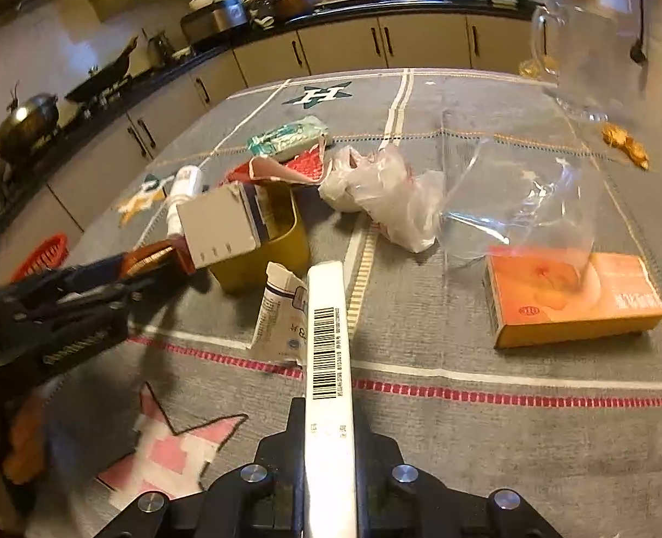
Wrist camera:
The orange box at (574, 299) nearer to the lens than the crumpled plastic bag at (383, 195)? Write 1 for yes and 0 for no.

1

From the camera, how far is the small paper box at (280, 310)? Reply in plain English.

I'd say 13.6 cm.

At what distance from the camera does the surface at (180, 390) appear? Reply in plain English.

Looks like 16.2 cm.

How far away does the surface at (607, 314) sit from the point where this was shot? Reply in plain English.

Around 11.4 cm.

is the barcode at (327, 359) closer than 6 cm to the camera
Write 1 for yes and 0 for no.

0

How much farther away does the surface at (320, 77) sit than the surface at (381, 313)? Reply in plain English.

It's 33.8 cm farther away.

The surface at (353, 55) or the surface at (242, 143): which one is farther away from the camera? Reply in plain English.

Probably the surface at (353, 55).

